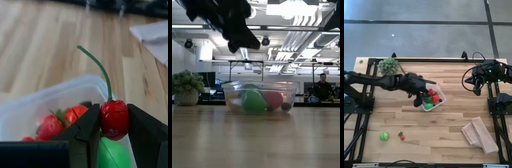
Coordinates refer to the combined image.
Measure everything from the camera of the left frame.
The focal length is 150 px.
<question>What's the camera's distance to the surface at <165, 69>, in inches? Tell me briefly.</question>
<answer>The camera sees the surface at <165, 69> at a depth of 14.2 inches.</answer>
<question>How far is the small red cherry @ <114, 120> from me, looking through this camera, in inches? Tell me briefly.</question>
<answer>The small red cherry @ <114, 120> is at a depth of 3.6 inches.</answer>
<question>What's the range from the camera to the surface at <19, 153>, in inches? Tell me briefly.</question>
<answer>The surface at <19, 153> appears at a camera distance of 1.4 inches.</answer>
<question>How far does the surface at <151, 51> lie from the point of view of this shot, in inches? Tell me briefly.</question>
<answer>Relative to the camera, the surface at <151, 51> sits at a depth of 15.2 inches.</answer>
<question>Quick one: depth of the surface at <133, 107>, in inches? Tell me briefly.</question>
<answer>The distance between the lens and the surface at <133, 107> is 3.7 inches.</answer>
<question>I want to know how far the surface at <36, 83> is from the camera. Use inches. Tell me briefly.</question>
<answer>Along the camera's viewing axis, the surface at <36, 83> is 12.5 inches out.</answer>
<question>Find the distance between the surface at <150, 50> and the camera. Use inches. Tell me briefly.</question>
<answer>The surface at <150, 50> has a depth from the camera of 15.3 inches.</answer>
